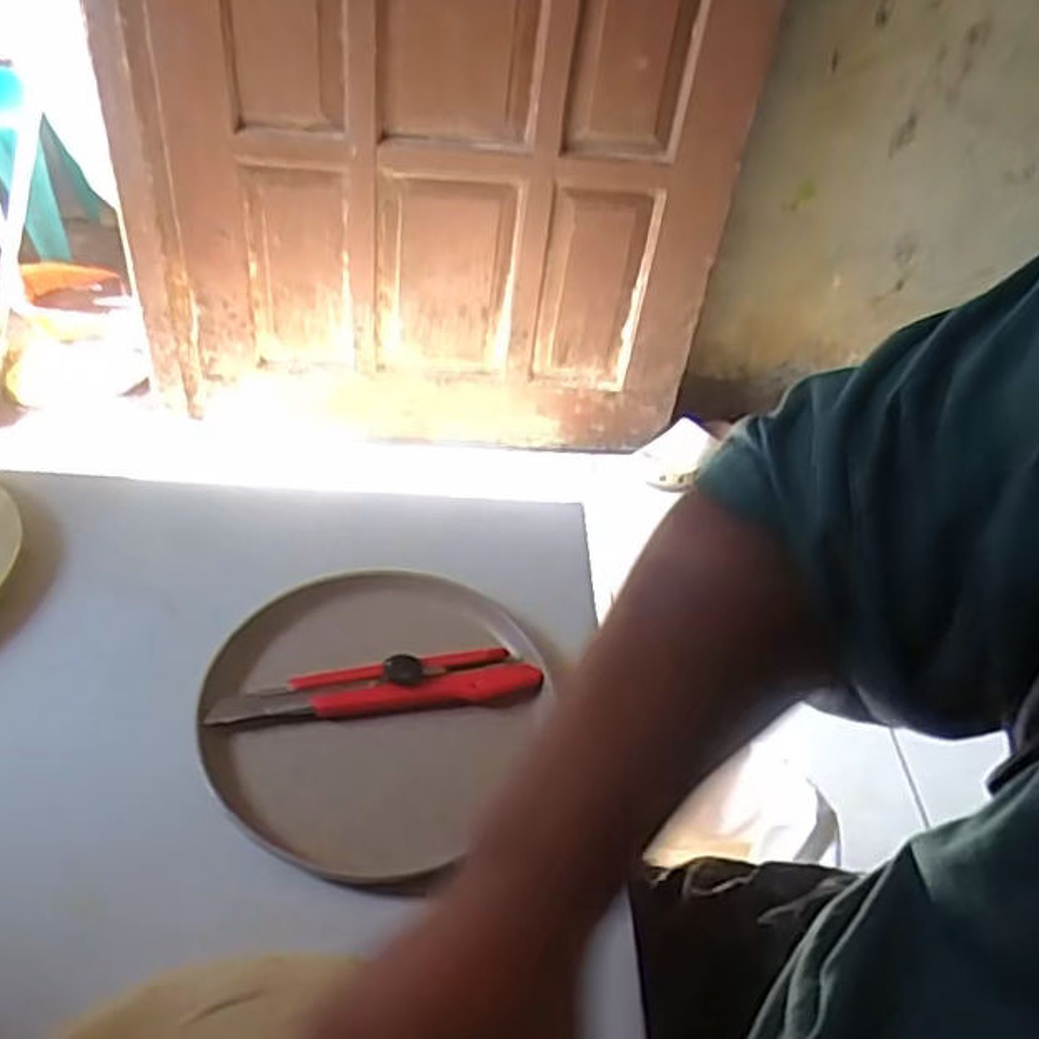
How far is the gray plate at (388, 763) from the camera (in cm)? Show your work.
Edge pixels: (197, 707), (548, 707)
Physical size ~ 19.2 cm
Size in pixels = 548 - 197 = 351 px
Focal length ~ 930 px
Depth = focal length * physical size / size in pixels = 930 * 19.2 / 351 = 50.9 cm
